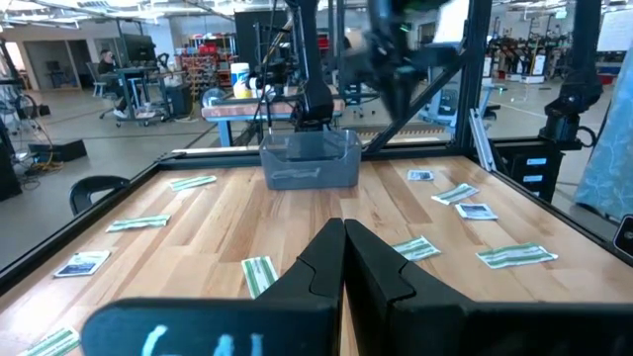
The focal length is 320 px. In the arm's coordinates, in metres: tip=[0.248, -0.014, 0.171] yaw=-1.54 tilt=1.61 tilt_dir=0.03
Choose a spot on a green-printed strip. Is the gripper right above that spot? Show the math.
Green-printed strip: pixel (528, 245)
Where the gripper would land: below the image
Offset right in the image ≈ 0.258 m
Offset up in the image ≈ 0.275 m
Image right, in the arm's axes = (cos(yaw), sin(yaw)) = (cos(-1.54), sin(-1.54)) = (0.031, -1.000)
Image up, in the arm's axes = (-sin(yaw), cos(yaw)) = (1.000, 0.031)
Move = offset right × image right + offset up × image up = 0.258 × (0.031, -1.000) + 0.275 × (1.000, 0.031) = (0.283, -0.249) m
Goal = tip + move = (0.248, -0.014) + (0.283, -0.249) = (0.531, -0.263) m
Distance to move = √(0.283² + (-0.249)²) = 0.377 m
Lined up (within 0.02 m)? 0.377 ≥ 0.02, so no
